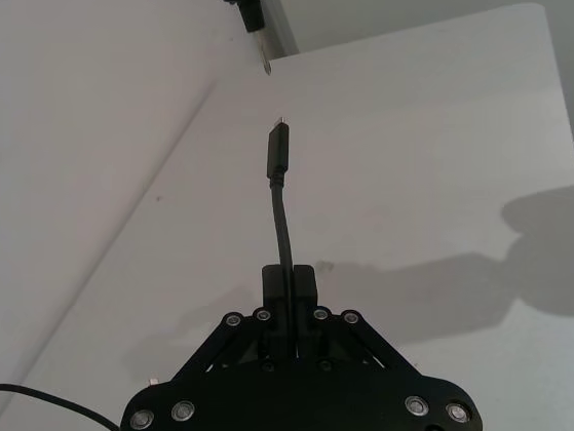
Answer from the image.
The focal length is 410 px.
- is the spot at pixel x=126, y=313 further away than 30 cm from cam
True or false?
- True
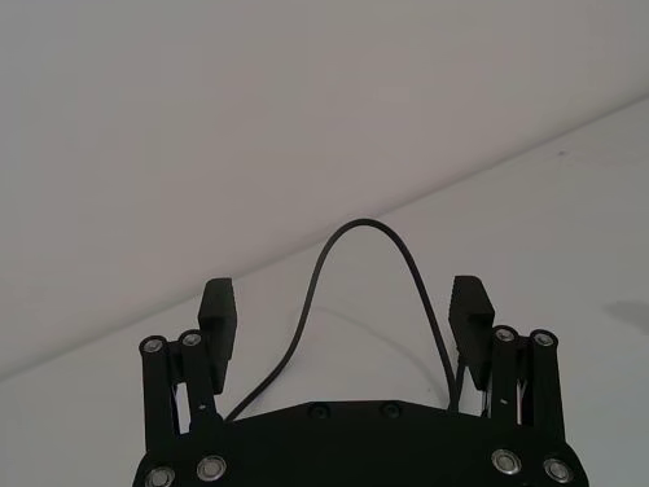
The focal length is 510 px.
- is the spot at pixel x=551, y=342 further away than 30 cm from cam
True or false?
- False
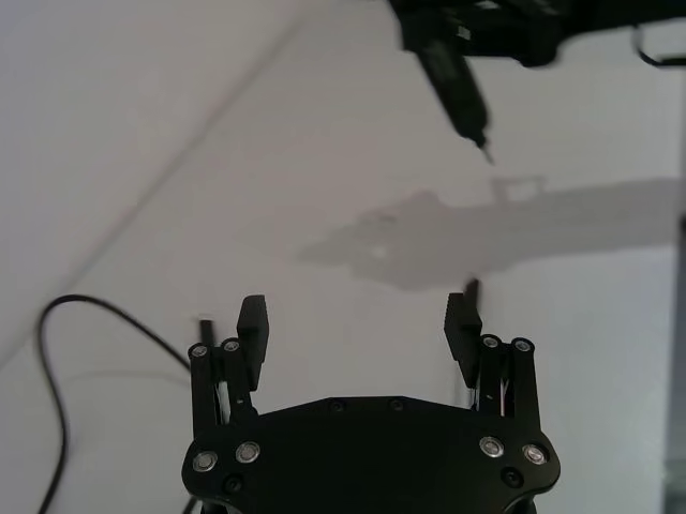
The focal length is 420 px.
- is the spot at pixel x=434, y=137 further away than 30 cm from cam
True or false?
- True
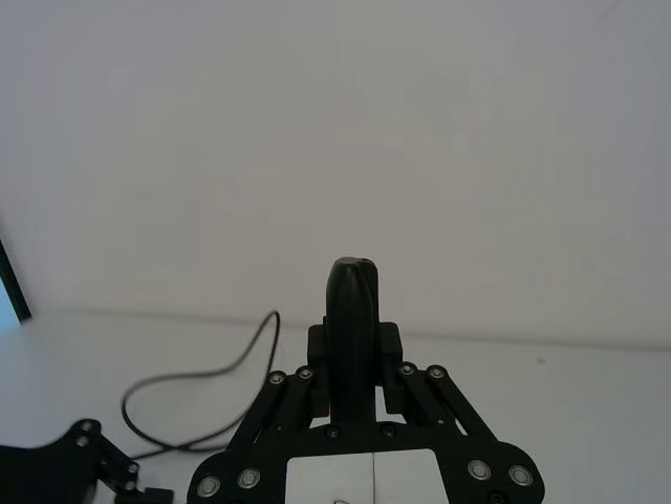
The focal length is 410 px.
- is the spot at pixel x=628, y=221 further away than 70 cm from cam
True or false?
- False
